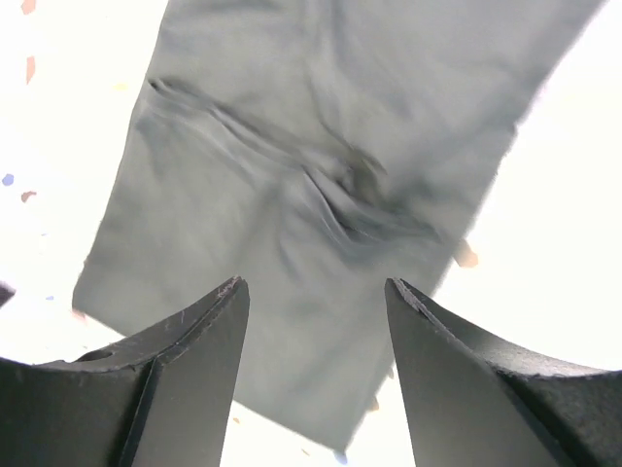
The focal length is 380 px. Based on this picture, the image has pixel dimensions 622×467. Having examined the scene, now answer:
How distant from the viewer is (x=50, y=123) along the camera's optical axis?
292mm

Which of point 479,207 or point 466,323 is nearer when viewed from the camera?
point 466,323

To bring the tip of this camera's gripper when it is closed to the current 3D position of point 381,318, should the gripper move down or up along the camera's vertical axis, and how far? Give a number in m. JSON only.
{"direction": "down", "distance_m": 0.036}

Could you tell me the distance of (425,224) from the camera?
24.3cm

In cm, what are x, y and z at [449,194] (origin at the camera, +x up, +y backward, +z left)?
(2.8, -23.6, -8.1)

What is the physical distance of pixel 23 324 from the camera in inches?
13.45

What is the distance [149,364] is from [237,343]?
0.065 metres

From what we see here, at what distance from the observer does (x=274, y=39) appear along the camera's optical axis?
241 millimetres

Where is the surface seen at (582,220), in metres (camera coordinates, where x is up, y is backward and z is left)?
(0.011, -0.222, -0.155)

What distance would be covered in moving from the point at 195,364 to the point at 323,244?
17.9 cm

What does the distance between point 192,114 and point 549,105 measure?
224 mm

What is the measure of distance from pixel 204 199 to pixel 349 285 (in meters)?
0.120

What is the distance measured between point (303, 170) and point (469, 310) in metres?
0.142

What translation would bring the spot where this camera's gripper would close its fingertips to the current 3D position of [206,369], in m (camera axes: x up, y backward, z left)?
(-0.015, 0.054, 0.027)

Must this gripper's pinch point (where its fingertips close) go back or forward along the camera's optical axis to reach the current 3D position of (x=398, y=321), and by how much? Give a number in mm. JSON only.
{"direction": "back", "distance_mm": 22}

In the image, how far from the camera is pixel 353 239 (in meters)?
0.256

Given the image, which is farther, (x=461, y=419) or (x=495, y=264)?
(x=495, y=264)

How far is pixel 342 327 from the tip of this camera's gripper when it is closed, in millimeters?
130

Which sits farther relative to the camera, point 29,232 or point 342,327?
point 29,232

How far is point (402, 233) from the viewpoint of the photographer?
24.8cm

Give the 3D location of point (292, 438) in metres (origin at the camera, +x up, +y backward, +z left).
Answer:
(-0.157, -0.300, 0.021)

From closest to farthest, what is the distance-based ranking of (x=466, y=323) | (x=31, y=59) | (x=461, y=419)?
(x=461, y=419), (x=466, y=323), (x=31, y=59)

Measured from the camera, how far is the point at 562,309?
235mm

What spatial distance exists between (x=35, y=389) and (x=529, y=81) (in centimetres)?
25.2

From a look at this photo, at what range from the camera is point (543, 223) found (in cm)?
22.7

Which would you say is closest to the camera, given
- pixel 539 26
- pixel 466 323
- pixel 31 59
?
pixel 466 323

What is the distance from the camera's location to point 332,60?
0.236 m
